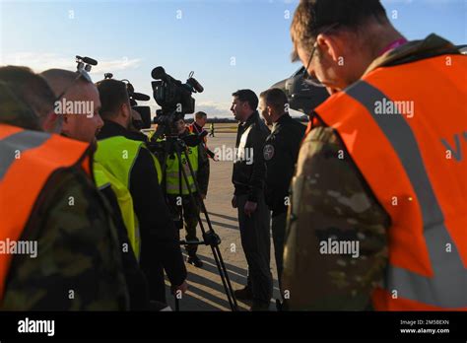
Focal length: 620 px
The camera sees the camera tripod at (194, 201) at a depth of 4.55 m.
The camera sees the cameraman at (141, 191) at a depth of 3.43 m.
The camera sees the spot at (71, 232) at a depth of 2.11 m.
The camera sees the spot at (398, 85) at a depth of 2.19 m.
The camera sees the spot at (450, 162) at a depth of 2.17 m.
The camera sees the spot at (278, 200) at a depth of 4.86 m.
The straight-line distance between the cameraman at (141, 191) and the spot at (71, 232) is 1.32 m.
